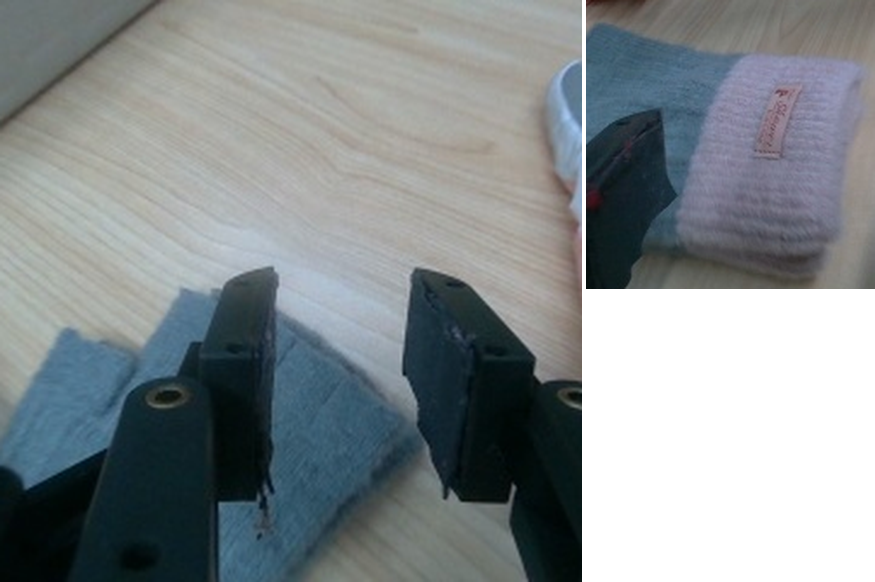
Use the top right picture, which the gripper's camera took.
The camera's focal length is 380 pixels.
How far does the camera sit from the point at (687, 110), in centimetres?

17.4 centimetres.

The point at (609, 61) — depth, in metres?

0.209 metres.

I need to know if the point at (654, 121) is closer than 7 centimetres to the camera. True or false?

False.

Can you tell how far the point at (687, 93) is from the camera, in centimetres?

18.1 centimetres.

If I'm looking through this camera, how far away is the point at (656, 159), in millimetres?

97 millimetres.

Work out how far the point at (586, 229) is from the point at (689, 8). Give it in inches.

8.0 inches.

